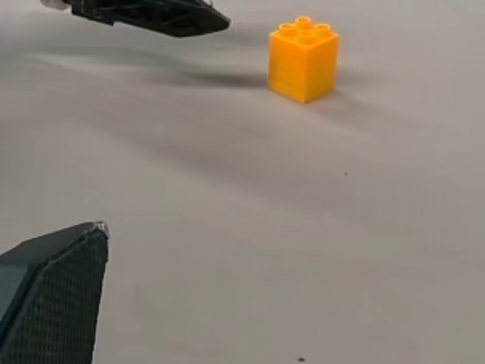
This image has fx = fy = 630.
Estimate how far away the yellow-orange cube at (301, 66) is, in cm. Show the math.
Actual size ≈ 5.1 cm
Edge pixels: (299, 103), (306, 17)
Size in the image = √((306 - 299)² + (103 - 17)²) = 86 px
Distance from the camera = focal length × actual size / size in the image = 630 × 5.1 / 86 = 37.4 cm
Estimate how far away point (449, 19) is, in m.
0.51
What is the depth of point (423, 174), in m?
0.33
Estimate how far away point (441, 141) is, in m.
0.36
